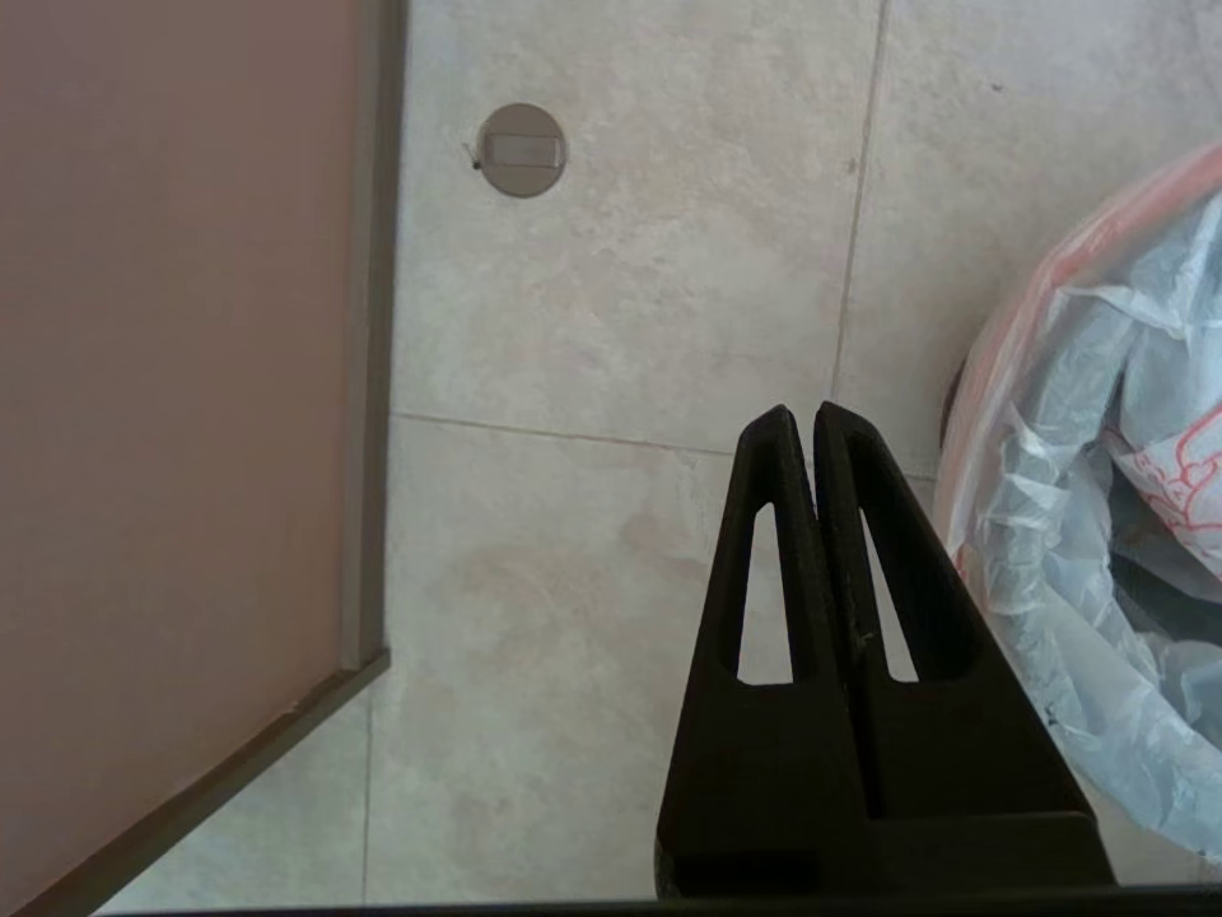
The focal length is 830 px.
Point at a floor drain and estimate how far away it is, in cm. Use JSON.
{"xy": [522, 148], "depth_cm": 54.7}
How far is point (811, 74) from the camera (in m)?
0.534
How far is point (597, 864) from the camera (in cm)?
62.5
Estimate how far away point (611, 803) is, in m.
0.618
